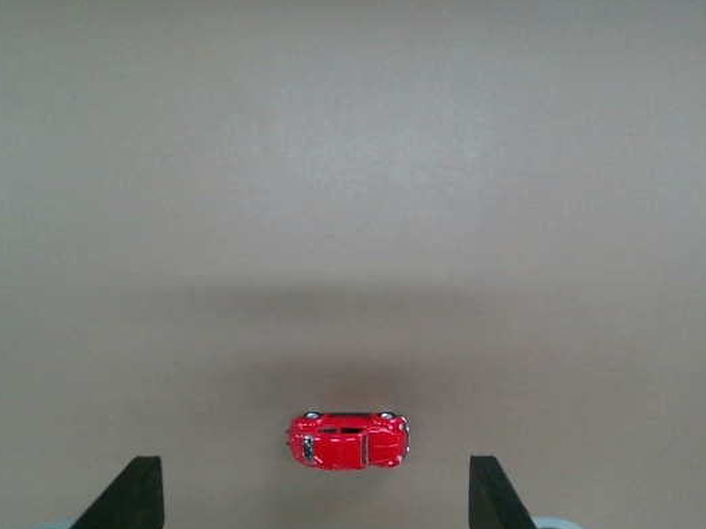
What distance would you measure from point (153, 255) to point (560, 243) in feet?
1.192

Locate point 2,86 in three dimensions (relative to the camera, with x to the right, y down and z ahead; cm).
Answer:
(-30.6, -15.5, 45.0)

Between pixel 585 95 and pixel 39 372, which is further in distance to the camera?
pixel 39 372

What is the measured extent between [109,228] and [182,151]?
97mm

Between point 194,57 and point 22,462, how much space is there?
41.2 centimetres

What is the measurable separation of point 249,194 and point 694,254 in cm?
40.1

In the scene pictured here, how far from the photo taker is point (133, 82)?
0.449 m

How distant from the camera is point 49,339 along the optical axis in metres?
0.476

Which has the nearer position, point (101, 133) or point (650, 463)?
point (101, 133)

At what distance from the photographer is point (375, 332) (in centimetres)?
47.4

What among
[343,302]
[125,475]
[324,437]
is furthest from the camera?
[343,302]

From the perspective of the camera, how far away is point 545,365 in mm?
477

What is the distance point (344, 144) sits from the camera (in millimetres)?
455

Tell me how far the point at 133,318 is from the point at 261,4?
0.981ft

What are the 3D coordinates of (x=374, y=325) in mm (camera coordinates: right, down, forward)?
(19, 56, 473)

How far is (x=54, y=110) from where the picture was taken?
1.484 ft

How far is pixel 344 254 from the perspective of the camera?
0.466 meters

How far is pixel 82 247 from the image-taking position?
466mm

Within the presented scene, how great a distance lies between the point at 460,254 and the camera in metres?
0.465

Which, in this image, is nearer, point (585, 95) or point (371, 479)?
point (585, 95)

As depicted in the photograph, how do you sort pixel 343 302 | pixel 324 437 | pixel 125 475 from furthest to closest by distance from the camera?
1. pixel 343 302
2. pixel 324 437
3. pixel 125 475

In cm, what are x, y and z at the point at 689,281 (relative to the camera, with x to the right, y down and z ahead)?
(30.3, 1.5, 46.8)

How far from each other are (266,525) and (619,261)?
1.349 feet
